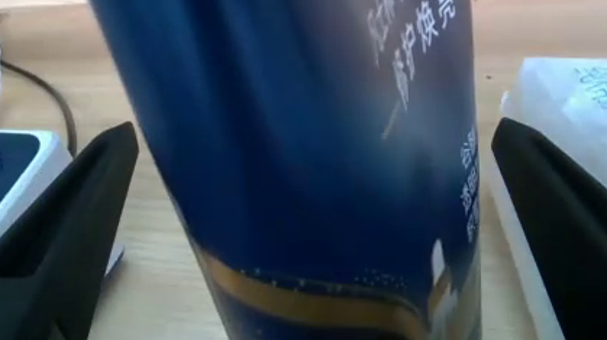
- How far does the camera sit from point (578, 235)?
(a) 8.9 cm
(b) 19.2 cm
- a
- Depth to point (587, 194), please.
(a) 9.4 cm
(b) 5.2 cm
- a
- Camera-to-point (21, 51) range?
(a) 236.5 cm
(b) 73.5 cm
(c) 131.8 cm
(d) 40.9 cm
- d
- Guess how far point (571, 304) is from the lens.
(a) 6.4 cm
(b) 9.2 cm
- b
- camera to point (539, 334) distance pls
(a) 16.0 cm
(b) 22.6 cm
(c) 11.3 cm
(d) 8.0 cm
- a
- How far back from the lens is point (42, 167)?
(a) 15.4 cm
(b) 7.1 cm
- a
